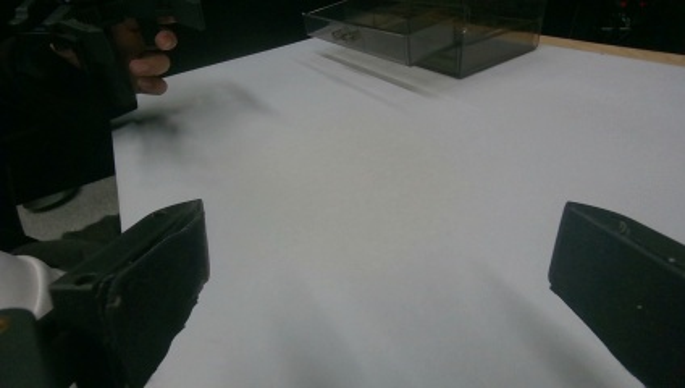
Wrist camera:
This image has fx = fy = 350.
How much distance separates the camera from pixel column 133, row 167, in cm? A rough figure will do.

roughly 32 cm

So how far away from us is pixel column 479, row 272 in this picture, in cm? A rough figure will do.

roughly 18 cm

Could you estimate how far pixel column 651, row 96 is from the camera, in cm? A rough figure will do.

roughly 30 cm

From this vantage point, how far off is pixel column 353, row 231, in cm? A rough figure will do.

roughly 22 cm

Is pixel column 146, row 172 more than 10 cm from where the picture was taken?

yes

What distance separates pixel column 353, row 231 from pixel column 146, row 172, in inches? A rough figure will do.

roughly 8 in

